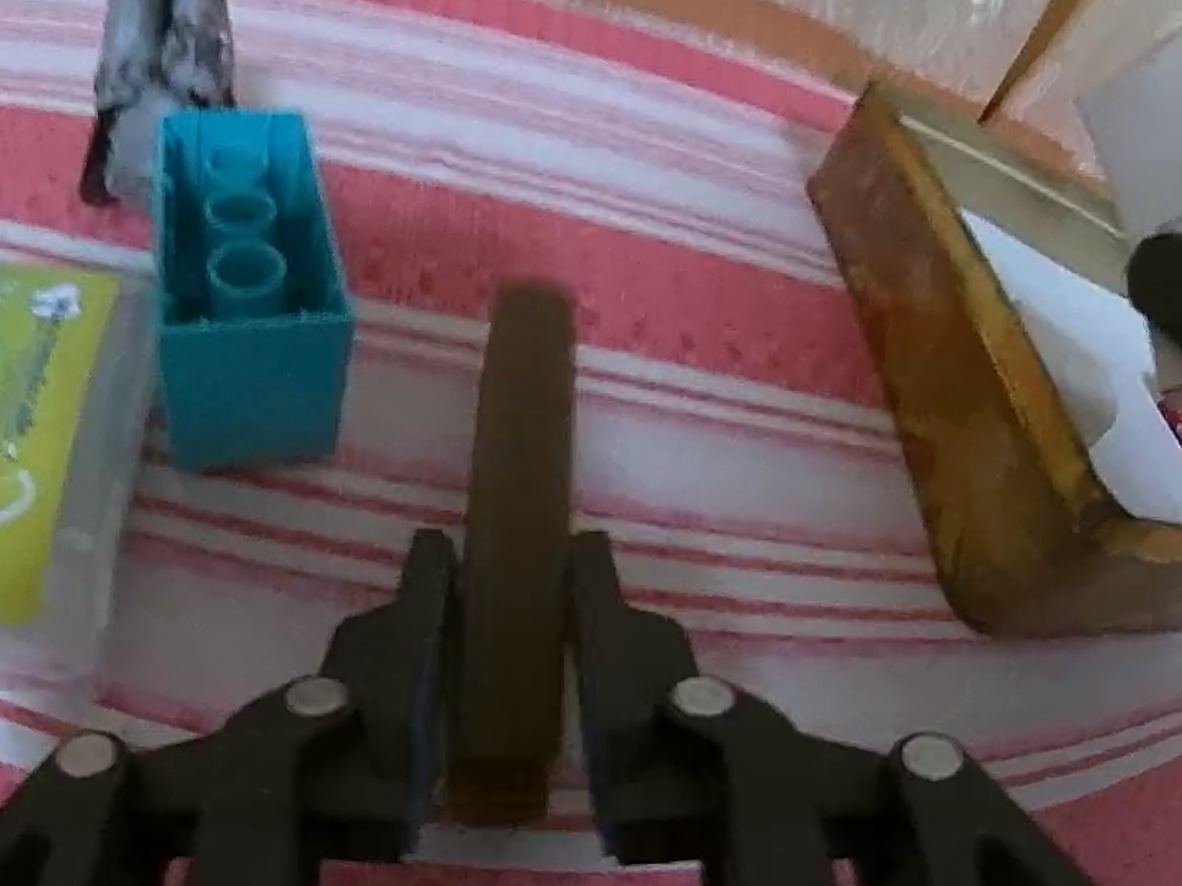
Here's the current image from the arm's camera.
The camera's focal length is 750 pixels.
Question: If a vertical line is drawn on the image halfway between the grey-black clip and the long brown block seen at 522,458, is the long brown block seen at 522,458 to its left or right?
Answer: right

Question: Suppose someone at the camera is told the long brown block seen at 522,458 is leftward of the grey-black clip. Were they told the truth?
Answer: no

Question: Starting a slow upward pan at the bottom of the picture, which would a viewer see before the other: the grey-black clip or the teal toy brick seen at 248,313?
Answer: the teal toy brick

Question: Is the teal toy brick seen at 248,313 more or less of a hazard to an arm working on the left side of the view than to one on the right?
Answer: more

